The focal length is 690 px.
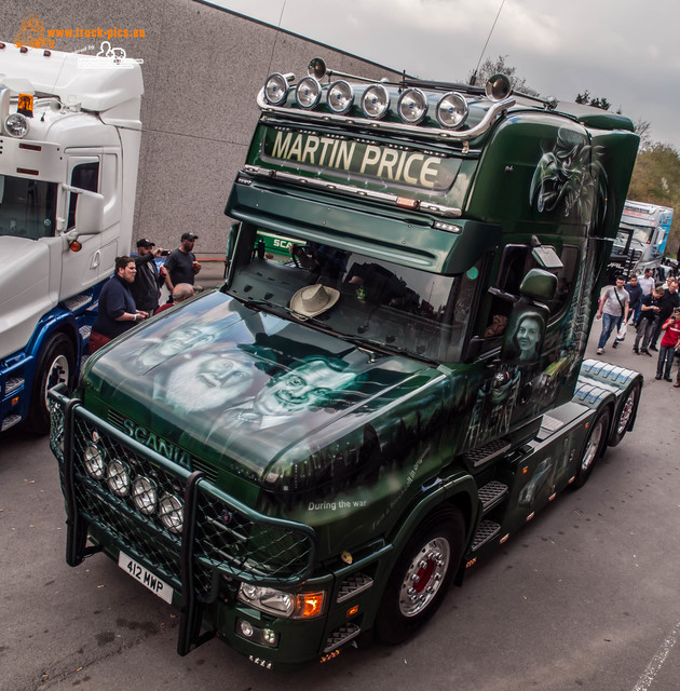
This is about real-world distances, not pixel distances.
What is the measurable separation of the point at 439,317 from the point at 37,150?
170 inches

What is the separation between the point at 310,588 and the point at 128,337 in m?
2.18

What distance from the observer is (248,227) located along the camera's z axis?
5.44 m

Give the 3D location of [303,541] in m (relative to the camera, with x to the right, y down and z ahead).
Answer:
(-0.19, 1.01, 3.57)

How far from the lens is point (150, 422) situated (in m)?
4.07

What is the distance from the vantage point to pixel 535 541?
6.65 m

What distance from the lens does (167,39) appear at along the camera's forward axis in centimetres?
1438

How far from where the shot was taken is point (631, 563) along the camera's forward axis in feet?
21.4

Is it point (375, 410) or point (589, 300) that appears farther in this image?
point (589, 300)

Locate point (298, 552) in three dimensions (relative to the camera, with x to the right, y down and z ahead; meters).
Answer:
(-0.22, 1.09, 3.63)

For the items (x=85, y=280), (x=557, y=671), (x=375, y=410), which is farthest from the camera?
(x=85, y=280)

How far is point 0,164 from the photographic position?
6.49m

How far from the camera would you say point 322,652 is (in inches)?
154

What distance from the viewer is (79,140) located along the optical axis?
7.11 m

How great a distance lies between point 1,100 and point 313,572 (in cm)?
527

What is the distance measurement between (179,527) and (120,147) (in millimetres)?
5729

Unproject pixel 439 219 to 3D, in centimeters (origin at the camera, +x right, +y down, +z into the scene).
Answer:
(64, -80, 441)

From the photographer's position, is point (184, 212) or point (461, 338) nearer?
point (461, 338)

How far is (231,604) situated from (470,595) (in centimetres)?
248

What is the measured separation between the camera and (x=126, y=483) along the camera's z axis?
416 centimetres

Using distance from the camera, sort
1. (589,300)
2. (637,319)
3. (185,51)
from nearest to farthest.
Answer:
(589,300), (185,51), (637,319)

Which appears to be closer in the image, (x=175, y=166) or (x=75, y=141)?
(x=75, y=141)

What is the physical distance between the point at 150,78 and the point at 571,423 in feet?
38.2
